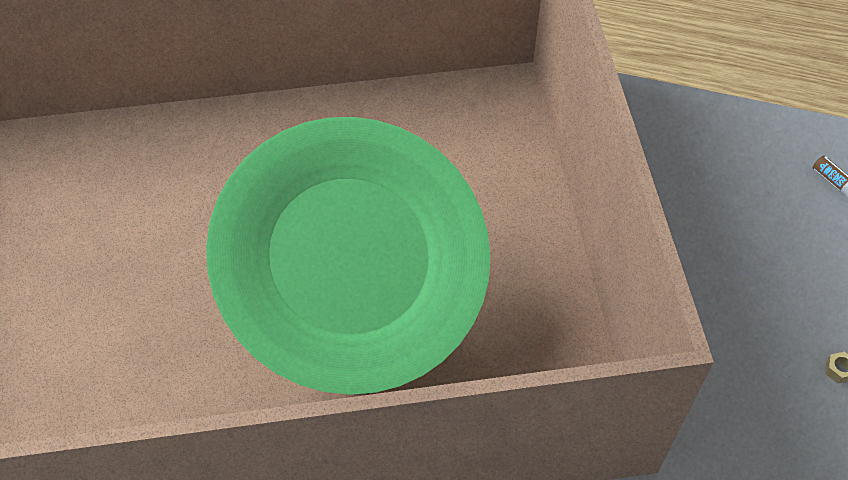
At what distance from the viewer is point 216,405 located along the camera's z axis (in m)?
0.750

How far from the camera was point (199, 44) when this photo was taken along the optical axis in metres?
0.859

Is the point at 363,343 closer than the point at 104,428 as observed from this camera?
Yes

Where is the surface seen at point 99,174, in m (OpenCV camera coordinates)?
(-0.271, -0.055, 0.867)

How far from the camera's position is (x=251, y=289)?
0.685 metres

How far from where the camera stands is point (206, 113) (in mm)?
903

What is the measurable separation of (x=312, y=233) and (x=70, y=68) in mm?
299

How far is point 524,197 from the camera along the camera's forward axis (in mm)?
852

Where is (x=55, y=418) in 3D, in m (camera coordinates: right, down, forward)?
(-0.265, 0.128, 0.745)

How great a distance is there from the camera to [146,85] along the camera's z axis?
2.917ft

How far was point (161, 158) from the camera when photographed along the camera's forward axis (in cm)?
87.6

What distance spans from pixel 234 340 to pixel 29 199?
22.4 centimetres

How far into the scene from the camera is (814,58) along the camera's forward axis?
199.2 centimetres

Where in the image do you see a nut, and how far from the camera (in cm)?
(834, 370), 75.6 cm

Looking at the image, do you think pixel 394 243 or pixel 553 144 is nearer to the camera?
pixel 394 243

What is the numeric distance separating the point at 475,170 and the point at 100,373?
338mm

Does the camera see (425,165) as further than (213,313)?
No

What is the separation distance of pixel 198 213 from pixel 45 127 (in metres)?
0.170
